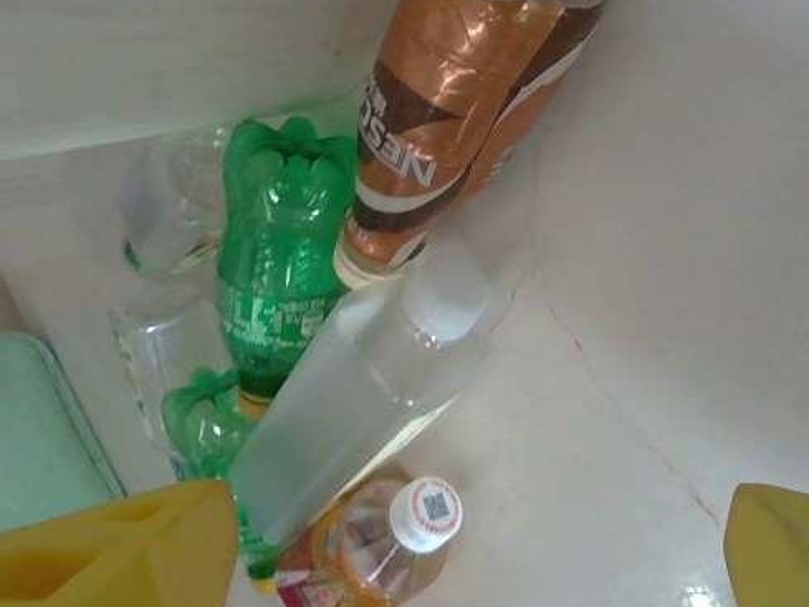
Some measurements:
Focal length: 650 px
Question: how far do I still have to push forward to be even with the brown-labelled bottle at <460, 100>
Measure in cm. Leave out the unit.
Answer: 12.6

